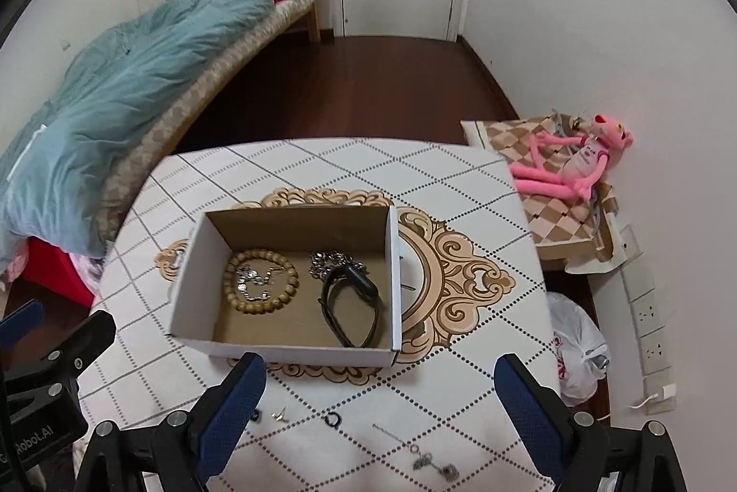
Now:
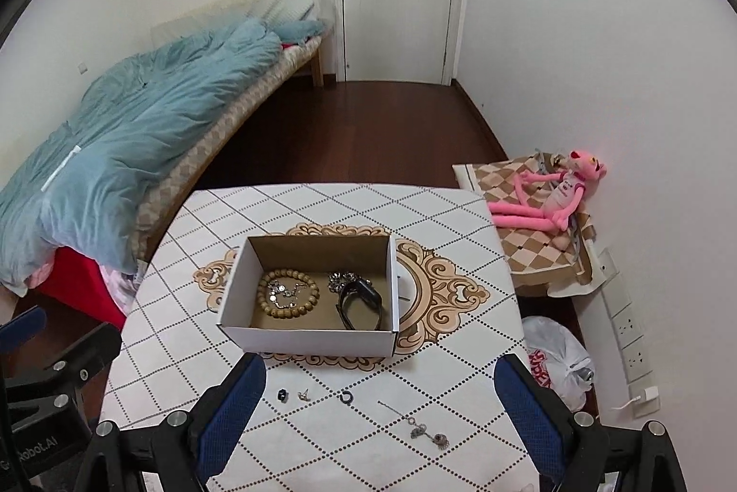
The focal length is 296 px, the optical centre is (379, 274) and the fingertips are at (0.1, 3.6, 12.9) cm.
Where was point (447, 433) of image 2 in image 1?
[458, 463]
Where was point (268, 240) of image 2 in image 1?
[233, 215]
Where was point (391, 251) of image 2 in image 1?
[391, 224]
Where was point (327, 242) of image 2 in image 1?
[308, 215]
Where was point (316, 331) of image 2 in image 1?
[290, 338]
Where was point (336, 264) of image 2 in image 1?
[321, 242]
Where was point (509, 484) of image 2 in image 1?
out of view
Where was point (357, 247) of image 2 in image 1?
[346, 220]
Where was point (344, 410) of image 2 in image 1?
[330, 434]
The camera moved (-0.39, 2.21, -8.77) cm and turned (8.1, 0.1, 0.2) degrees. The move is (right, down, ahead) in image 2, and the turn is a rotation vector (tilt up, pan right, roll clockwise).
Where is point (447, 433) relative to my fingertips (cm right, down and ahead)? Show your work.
Match in image 1: (458, 463)
Lens distortion: too large to triangulate
Depth: about 27.2 cm
Right of the camera: about 7.2 cm
Down from the camera: about 16.7 cm
From the fingertips = (right, down, depth) - fingertips = (7.2, 16.7, 27.2) - (0.1, 3.6, 12.9) = (7.1, 13.1, 14.3) cm
Between the fingers? no
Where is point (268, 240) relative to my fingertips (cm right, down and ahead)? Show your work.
Match in image 1: (233, 215)
Lens distortion: too large to triangulate
Depth: about 33.7 cm
Right of the camera: about -13.3 cm
Down from the camera: about -4.1 cm
From the fingertips = (right, down, depth) - fingertips = (-13.3, -4.1, 33.7) - (0.1, 3.6, 12.9) = (-13.4, -7.7, 20.8) cm
Between the fingers? no
